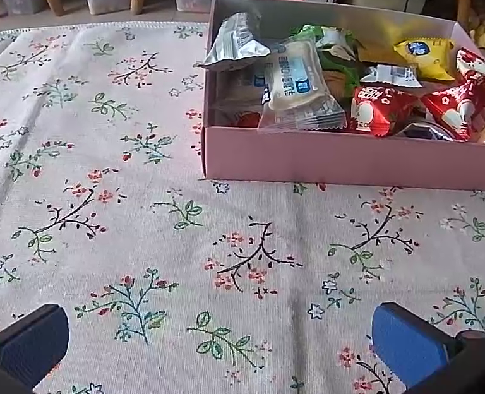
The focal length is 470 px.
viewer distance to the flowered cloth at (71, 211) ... 288 millimeters
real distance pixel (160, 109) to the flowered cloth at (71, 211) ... 115 millimeters
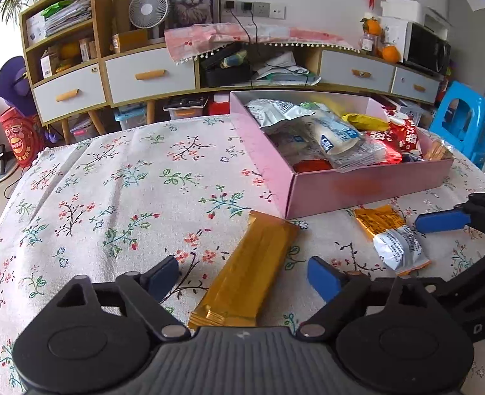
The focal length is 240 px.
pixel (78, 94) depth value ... 742 millimeters
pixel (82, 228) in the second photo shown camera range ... 171 millimeters
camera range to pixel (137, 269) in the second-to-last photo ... 262 millimeters
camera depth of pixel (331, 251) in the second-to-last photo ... 281 millimeters
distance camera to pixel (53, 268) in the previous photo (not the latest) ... 258 millimeters
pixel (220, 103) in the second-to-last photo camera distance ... 327 millimeters
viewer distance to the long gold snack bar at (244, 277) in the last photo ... 134 millimeters
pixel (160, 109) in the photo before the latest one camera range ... 359 millimeters
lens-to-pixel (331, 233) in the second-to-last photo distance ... 291 millimeters
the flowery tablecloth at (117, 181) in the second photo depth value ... 218 millimeters
